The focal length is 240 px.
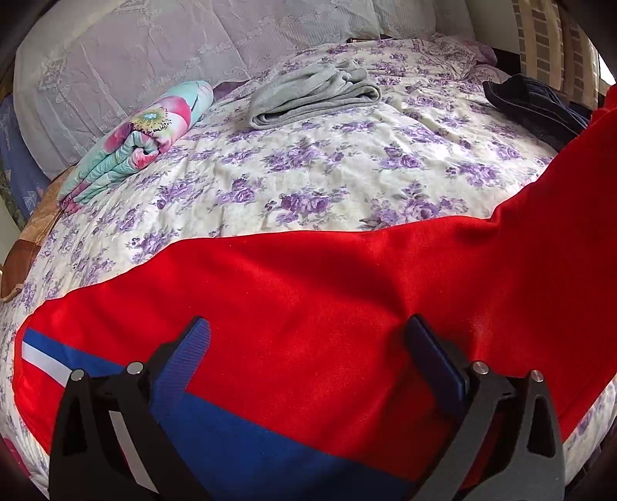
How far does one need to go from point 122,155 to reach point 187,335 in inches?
19.41

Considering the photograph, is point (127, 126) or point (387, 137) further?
point (127, 126)

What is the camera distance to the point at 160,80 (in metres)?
0.529

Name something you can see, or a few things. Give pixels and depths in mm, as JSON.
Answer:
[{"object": "bed", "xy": [347, 185], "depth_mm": 188}]

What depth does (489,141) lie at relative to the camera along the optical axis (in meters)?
0.211

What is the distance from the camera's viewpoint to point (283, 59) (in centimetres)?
55.2

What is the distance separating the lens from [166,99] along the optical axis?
16.25 inches

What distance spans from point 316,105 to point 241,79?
0.498 m

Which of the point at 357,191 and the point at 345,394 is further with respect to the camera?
the point at 357,191

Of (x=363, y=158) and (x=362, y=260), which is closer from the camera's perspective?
(x=362, y=260)

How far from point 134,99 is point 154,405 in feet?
3.151

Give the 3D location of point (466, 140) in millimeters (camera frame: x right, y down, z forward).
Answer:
(195, -138, 217)

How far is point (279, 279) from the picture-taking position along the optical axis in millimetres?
123

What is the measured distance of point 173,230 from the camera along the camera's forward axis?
0.209 meters

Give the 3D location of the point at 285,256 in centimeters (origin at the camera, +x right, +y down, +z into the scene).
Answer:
(-1.1, 0.2, 12.7)

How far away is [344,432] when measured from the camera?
7.7cm

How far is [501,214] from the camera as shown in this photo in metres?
0.111

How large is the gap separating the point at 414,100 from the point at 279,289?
1.365 feet
